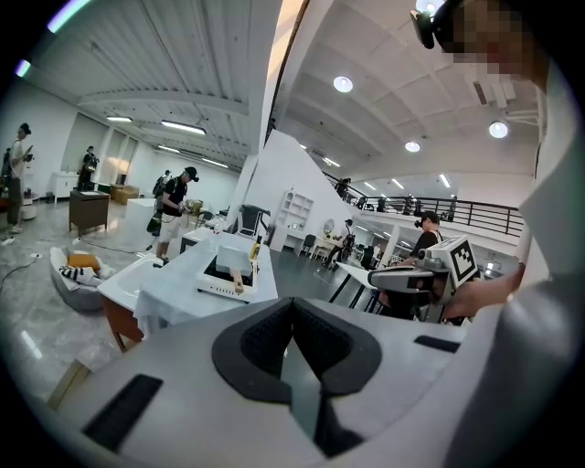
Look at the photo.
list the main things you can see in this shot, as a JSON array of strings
["black gripper jaws", "people wearing caps or headgear", "table with a pale cloth", "white appliance on the table", "white shelving unit", "round grey pet bed or cushioned seat", "brown desk", "black-and-white square marker", "balcony railing", "ceiling lights"]
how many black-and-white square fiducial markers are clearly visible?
There is one clearly visible marker, on the device at the right.
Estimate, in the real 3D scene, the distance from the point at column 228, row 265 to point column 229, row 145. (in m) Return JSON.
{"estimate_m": 4.20}
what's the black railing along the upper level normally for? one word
Safety
